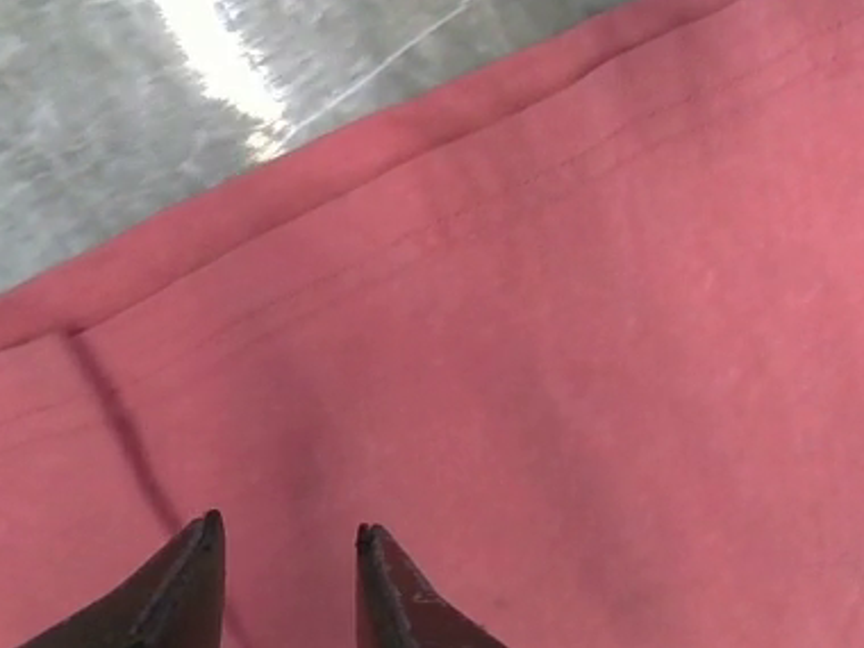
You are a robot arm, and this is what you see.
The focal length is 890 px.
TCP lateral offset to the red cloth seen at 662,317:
Right by 8.3 cm
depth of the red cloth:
20.4 cm
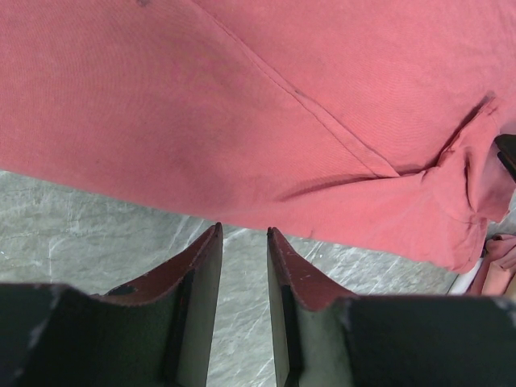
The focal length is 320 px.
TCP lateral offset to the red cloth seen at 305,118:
Right by 3.9 cm
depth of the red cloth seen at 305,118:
22.8 cm
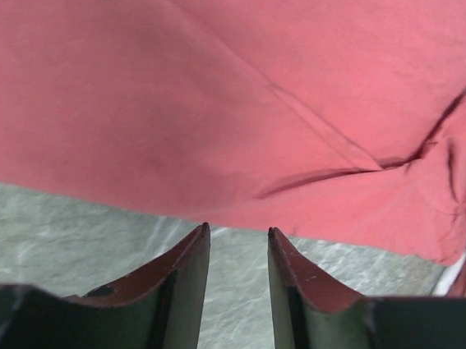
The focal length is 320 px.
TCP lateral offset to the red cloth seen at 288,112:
Right by 3.1 cm
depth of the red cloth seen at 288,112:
22.8 cm
